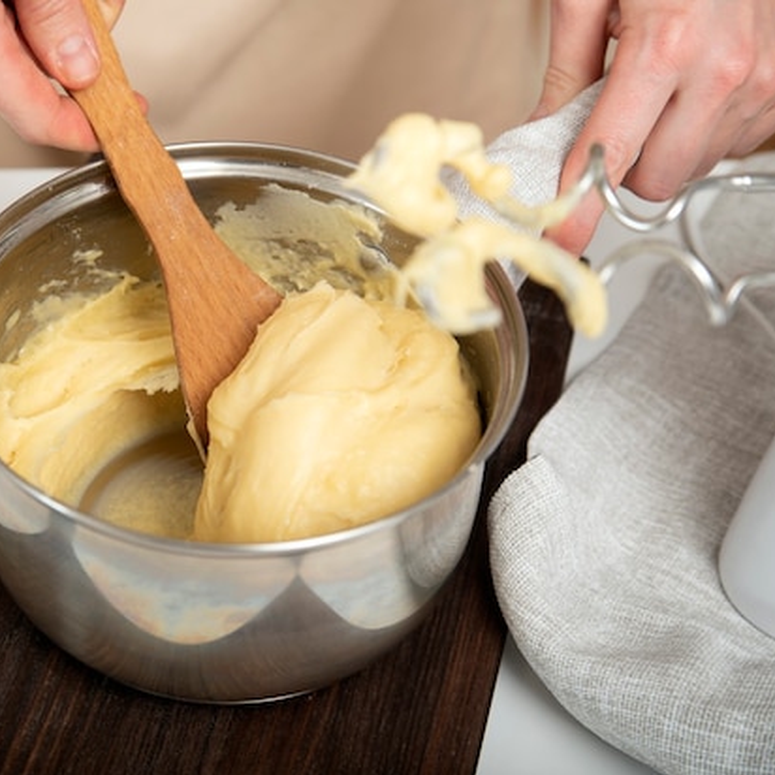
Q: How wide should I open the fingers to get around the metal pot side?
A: 175 mm
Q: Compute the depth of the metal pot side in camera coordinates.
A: 540 mm
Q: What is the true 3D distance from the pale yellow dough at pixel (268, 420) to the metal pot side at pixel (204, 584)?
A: 81 mm
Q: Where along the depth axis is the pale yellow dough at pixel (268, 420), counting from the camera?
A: 604 mm
